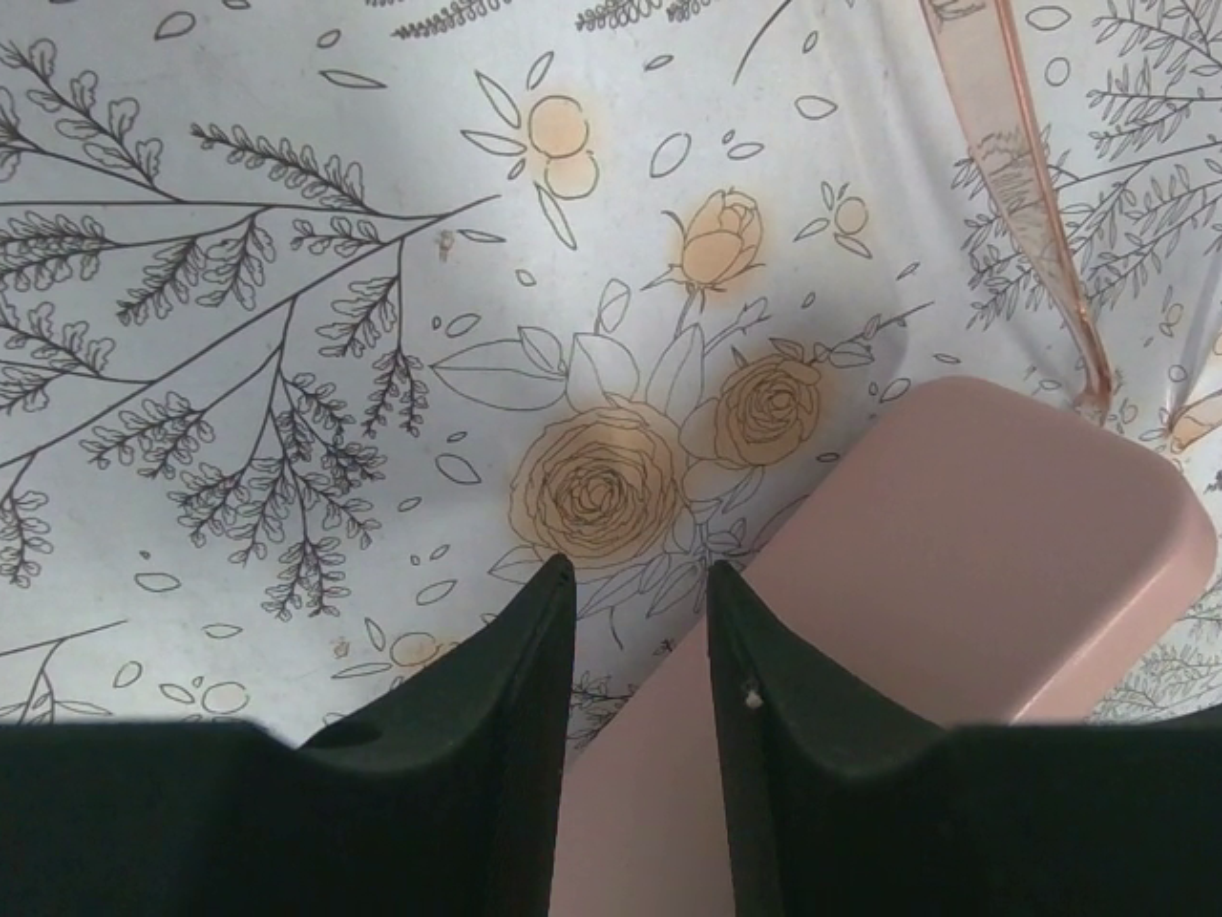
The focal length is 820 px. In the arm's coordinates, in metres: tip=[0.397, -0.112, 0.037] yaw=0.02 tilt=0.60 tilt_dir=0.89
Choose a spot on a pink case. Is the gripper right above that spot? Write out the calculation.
Pink case: at (986, 564)
Going straight down, the gripper lands at: (589, 503)
Offset right in the picture ≈ 0.049 m
Offset up in the picture ≈ 0.008 m, after correcting for the viewing angle (in raw pixels, the point is below the landing spot)
Picture right, in the arm's axes = (cos(yaw), sin(yaw)) = (cos(0.02), sin(0.02)) = (1.000, 0.020)
Picture up, in the arm's axes = (-sin(yaw), cos(yaw)) = (-0.020, 1.000)
Move = offset right × picture right + offset up × picture up = 0.049 × (1.000, 0.020) + 0.008 × (-0.020, 1.000) = (0.049, 0.009) m
Target = tip + move = (0.397, -0.112) + (0.049, 0.009) = (0.446, -0.103) m
Distance to move = √(0.049² + 0.009²) = 0.050 m
Lined up (within 0.02 m)? 0.050 ≥ 0.02, so no
